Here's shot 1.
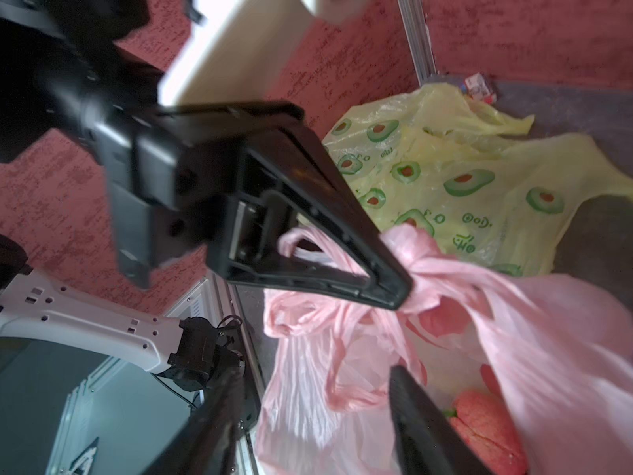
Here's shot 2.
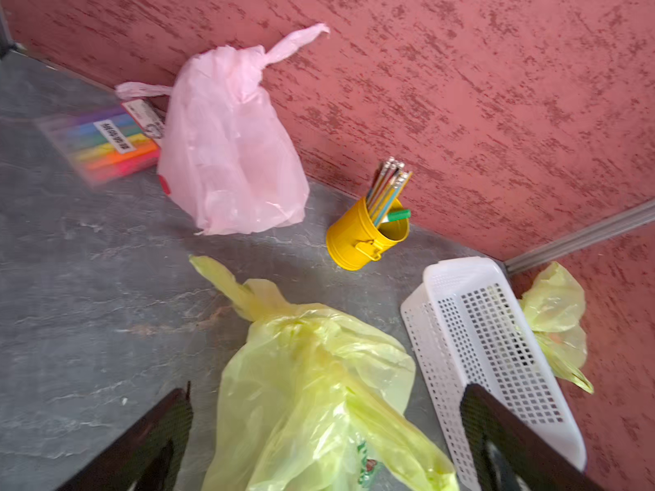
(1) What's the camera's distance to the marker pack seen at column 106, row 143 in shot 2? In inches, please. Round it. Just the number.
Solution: 14
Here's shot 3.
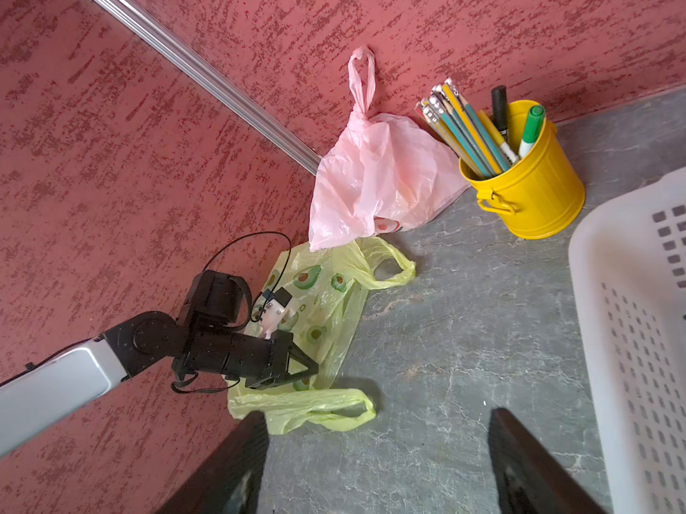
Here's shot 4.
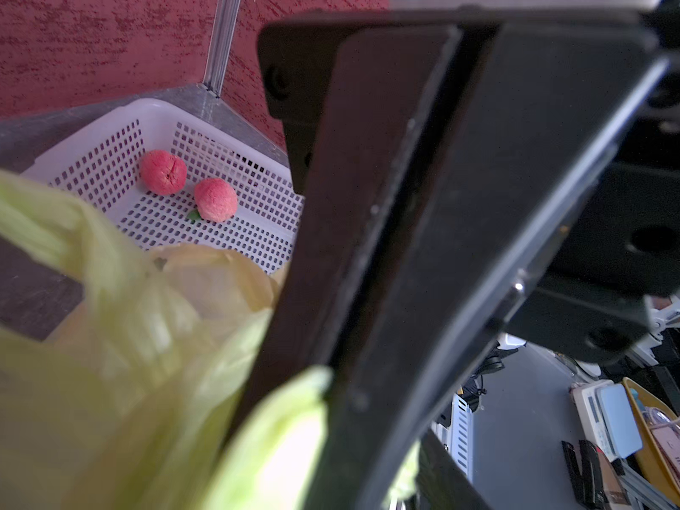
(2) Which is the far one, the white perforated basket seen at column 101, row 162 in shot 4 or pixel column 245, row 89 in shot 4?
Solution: pixel column 245, row 89 in shot 4
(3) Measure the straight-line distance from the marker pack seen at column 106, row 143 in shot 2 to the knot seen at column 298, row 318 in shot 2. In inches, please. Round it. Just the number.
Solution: 13
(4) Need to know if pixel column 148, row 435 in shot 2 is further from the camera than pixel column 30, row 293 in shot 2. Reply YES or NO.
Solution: NO.
